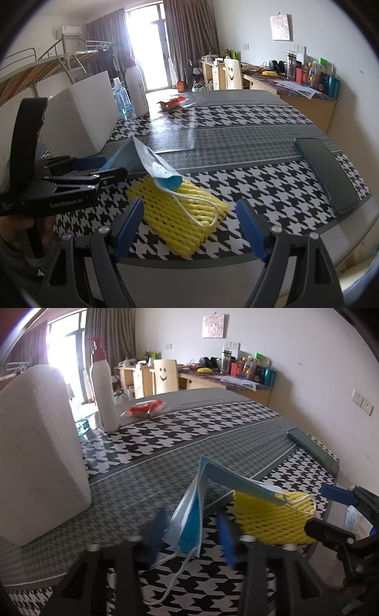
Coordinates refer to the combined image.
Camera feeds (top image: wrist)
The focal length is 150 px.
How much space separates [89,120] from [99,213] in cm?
18.8

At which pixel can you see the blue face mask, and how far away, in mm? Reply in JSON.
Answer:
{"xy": [151, 165], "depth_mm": 161}

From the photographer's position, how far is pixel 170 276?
105 millimetres

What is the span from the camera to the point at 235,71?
891mm

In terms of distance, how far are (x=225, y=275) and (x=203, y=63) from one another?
2953 mm

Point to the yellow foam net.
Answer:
(180, 213)

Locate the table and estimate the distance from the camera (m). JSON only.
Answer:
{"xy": [237, 133], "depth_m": 0.267}

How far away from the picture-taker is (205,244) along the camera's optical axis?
12.8 centimetres

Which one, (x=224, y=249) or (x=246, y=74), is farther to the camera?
(x=246, y=74)

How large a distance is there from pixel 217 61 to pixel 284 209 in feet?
6.207

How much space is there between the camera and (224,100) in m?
0.411

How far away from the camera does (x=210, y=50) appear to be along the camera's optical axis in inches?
110.34

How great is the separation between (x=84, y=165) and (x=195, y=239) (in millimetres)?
183

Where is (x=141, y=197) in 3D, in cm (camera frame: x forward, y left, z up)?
(16.7, 5.8, -4.3)

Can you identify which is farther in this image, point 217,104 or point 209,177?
point 217,104

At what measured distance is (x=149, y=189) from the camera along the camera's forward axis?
173 mm

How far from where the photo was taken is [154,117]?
368mm

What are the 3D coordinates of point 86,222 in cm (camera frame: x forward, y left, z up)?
(15.2, 14.4, -8.6)

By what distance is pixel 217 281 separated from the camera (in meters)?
0.097

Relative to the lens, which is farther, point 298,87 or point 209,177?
point 298,87

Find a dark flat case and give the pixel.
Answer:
(328, 173)
